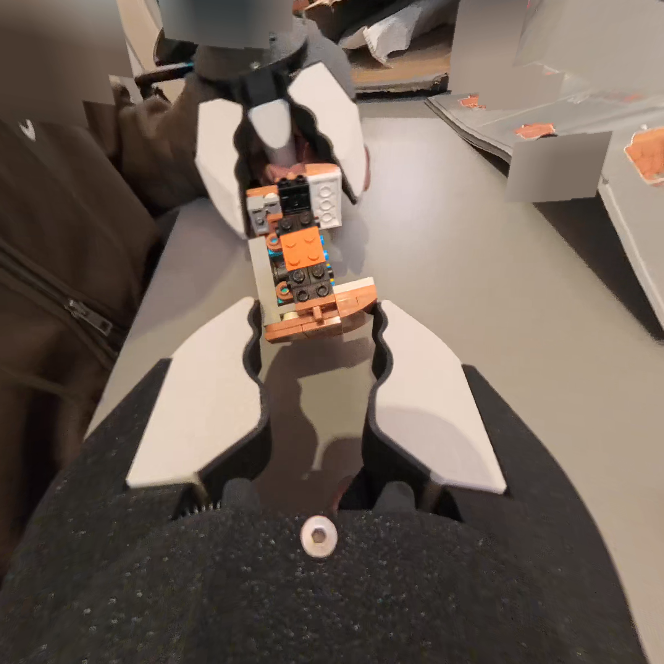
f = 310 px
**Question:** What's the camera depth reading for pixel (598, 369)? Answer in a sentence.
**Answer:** The depth of pixel (598, 369) is 16.2 centimeters.

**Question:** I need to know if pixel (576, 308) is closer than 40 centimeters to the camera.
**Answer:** yes

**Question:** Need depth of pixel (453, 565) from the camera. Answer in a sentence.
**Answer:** The camera sees pixel (453, 565) at a depth of 4.9 centimeters.

